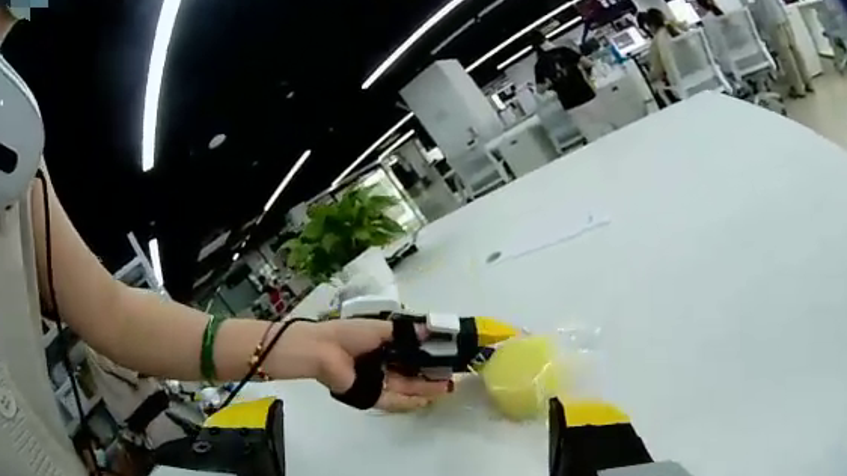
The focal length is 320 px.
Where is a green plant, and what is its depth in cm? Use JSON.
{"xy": [354, 223], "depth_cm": 90.6}
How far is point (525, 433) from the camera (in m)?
0.239
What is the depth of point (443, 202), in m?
5.506
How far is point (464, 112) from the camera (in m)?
5.251
